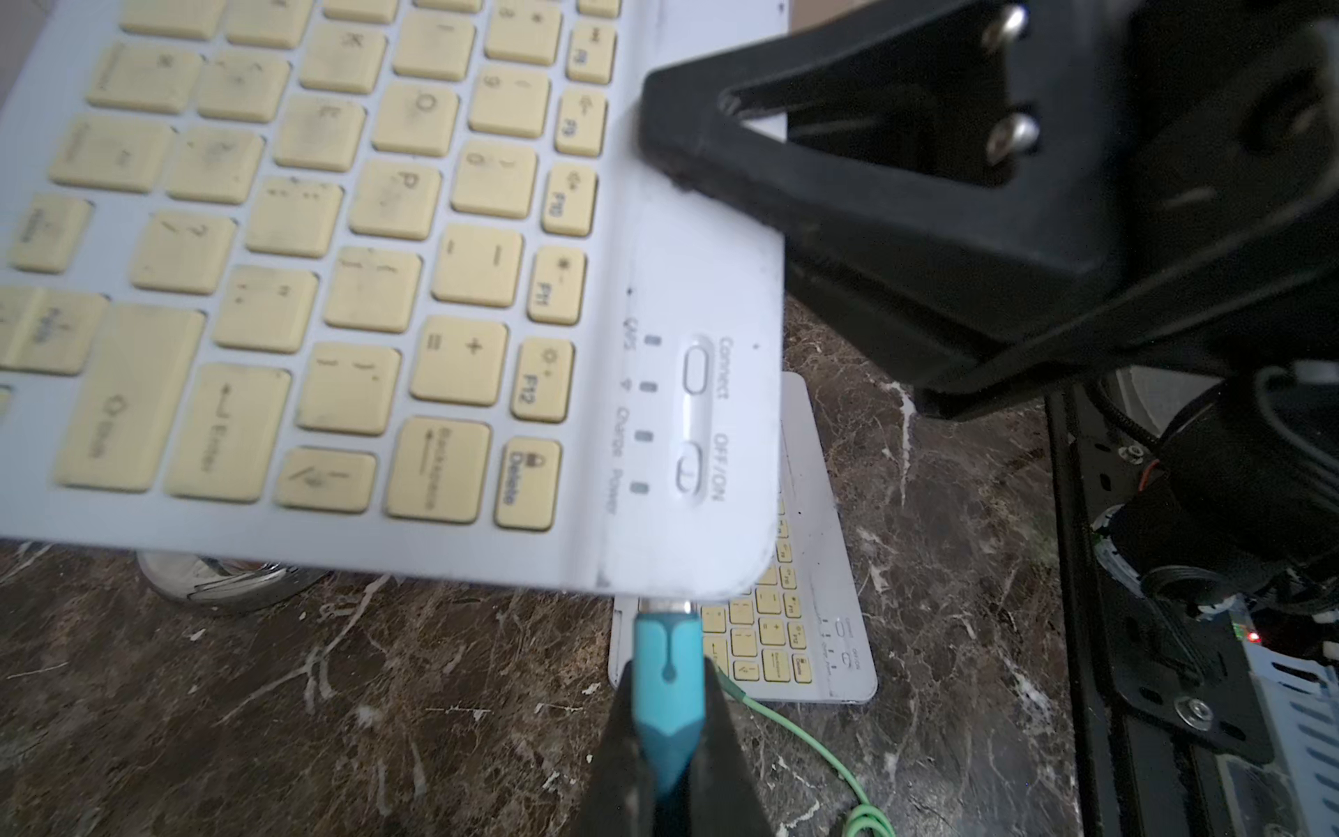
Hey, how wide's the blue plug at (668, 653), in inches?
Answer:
about 0.4 in
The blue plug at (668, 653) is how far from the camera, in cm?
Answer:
about 7.2 cm
